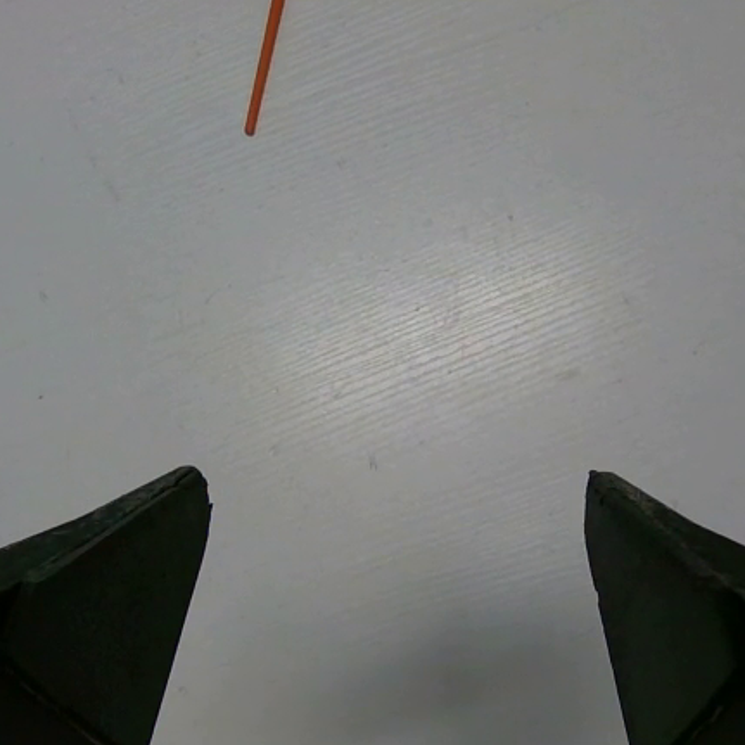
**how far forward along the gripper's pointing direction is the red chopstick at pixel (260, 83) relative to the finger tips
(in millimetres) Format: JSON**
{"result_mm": 269}

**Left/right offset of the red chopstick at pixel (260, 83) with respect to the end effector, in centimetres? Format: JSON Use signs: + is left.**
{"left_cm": 7.8}

